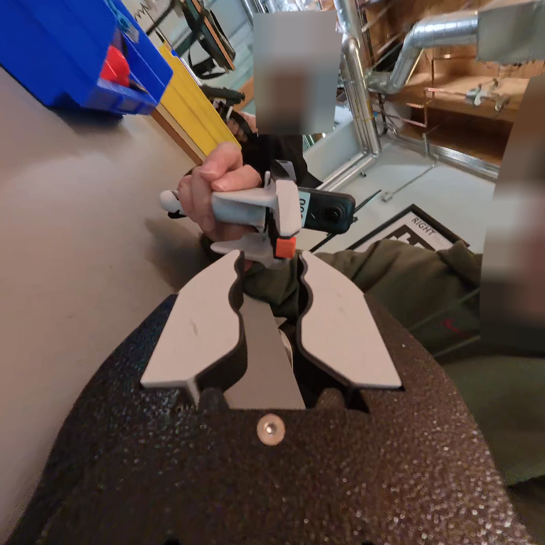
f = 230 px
From the lens, point (203, 158) is about 64cm away.
Relative to the camera, point (485, 49) sits at a depth of 168cm.
The depth offset of point (295, 405) relative to point (38, 350) is 17cm.
Of point (513, 446) and point (243, 402), nearest the camera position is point (243, 402).
The distance from point (38, 350) to point (485, 49) is 284cm.
The camera depth at point (477, 205) is 269cm.
The distance of point (295, 405) from point (513, 446) is about 23cm.
